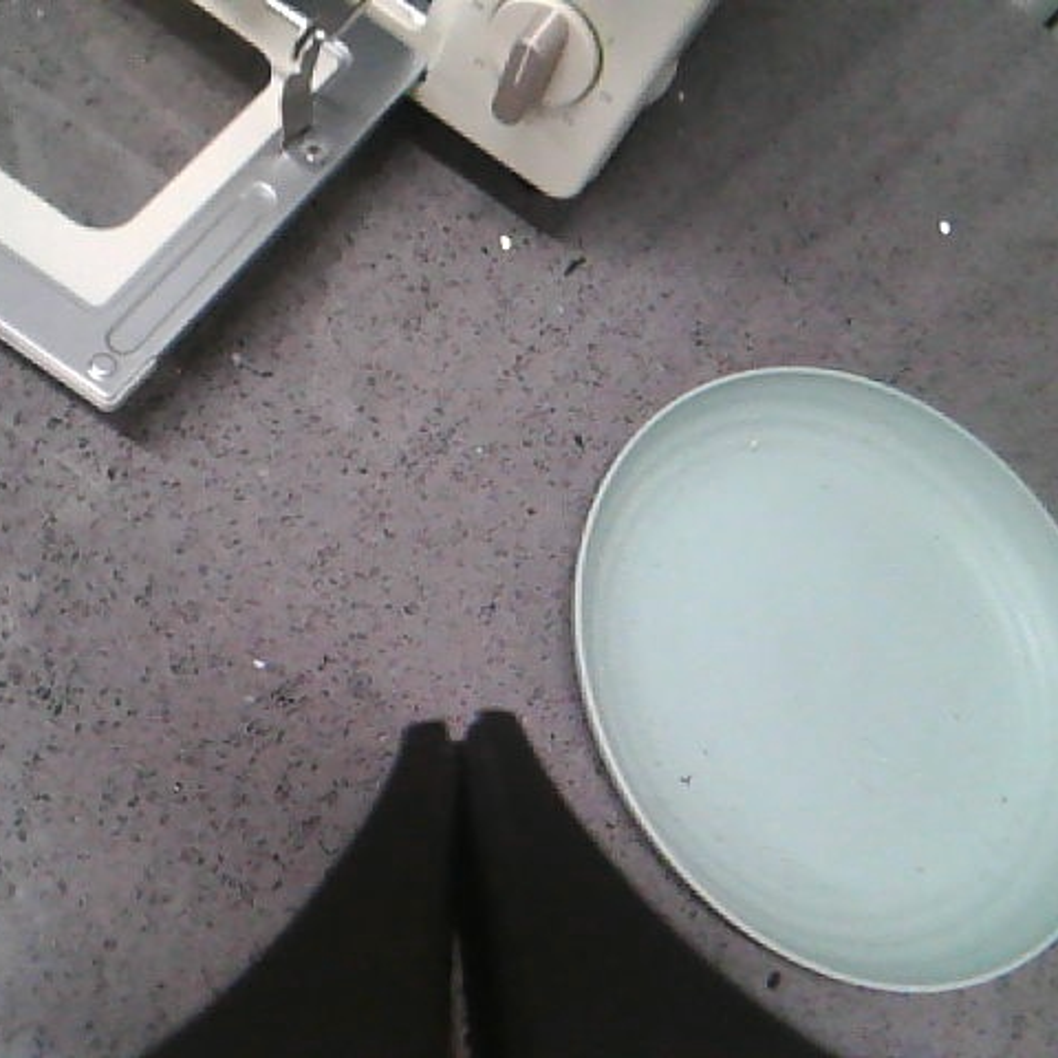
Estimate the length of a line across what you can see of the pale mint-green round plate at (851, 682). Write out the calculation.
Real span ≈ 20.0 cm
Edges: (669, 406), (1034, 952)
Span in the image = √((1034 - 669)² + (952 - 406)²) = 657 px
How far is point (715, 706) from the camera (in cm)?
35.0
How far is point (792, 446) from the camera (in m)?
0.394
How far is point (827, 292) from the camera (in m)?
0.439
